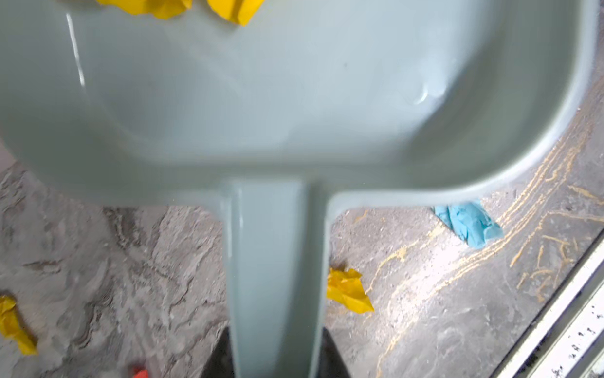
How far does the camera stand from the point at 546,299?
0.970 feet

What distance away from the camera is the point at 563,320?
0.969 feet

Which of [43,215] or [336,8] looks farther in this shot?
[43,215]

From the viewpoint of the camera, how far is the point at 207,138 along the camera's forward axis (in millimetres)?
82

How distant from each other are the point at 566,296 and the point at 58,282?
0.49 m

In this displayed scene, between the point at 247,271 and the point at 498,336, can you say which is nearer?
the point at 247,271

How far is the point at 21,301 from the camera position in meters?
0.36

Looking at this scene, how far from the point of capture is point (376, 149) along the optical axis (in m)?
0.08

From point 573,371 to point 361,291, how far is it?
179 millimetres

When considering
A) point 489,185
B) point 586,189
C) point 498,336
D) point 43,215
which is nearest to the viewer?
point 489,185

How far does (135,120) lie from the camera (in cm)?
8.2

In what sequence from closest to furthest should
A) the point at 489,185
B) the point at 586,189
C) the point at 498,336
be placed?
1. the point at 489,185
2. the point at 586,189
3. the point at 498,336

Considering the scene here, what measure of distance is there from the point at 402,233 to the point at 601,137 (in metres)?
0.17

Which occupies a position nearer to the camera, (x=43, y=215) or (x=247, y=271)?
(x=247, y=271)

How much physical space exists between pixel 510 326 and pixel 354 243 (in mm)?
144

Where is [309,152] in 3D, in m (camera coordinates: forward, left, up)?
(0.081, -0.001, 0.009)

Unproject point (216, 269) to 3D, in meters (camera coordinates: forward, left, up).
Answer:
(0.328, 0.088, -0.073)

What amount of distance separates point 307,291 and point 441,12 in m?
0.07

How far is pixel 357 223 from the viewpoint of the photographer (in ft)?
1.01

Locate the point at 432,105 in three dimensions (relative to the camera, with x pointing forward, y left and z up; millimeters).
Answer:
(81, -32, 19)

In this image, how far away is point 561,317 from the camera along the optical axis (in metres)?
0.29

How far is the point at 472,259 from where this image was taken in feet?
0.98

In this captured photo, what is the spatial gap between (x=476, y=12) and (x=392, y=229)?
24.2 centimetres
